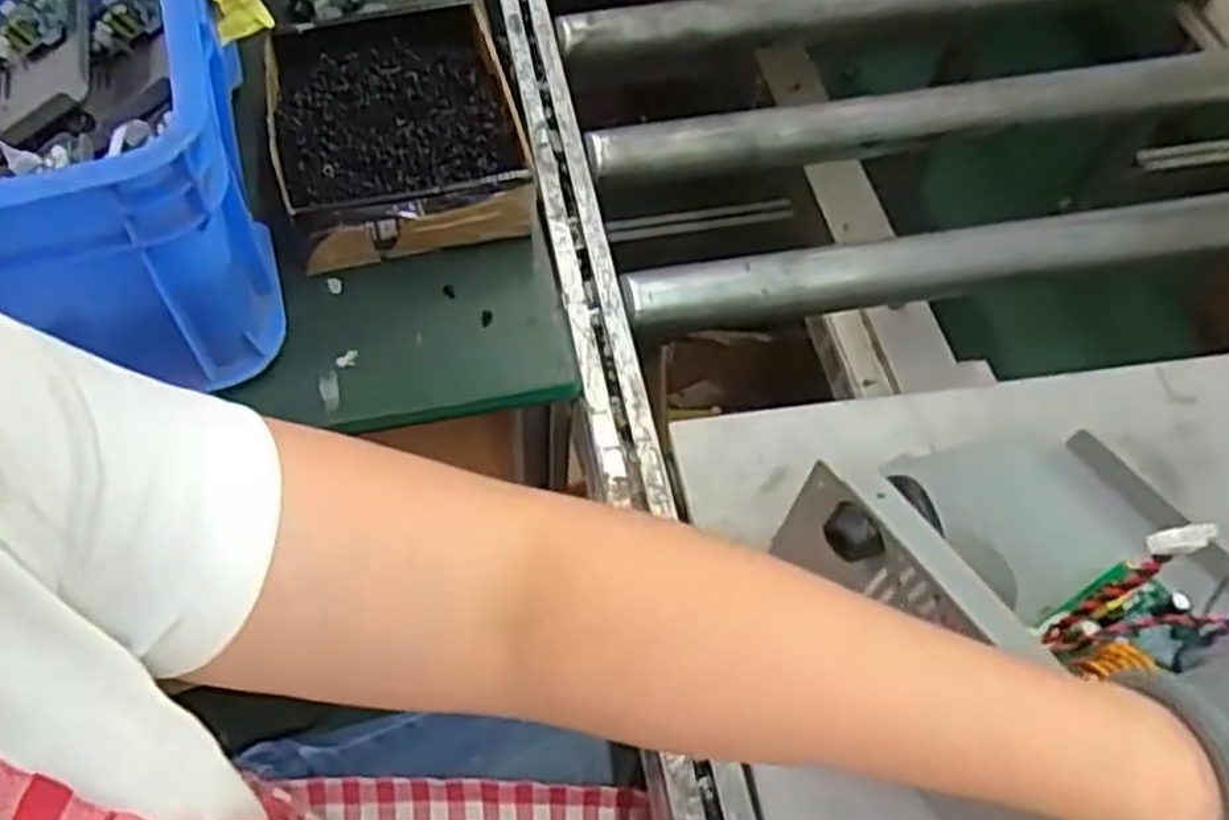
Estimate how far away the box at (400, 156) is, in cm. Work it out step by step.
Opposite edges: (270, 162), (517, 113)
True span: about 18.6 cm
Apparent span = sqrt((517 - 270)^2 + (162 - 113)^2) = 252 px
Focal length: about 920 px
Distance from the camera = focal length * true span / apparent span = 920 * 18.6 / 252 = 67.9 cm
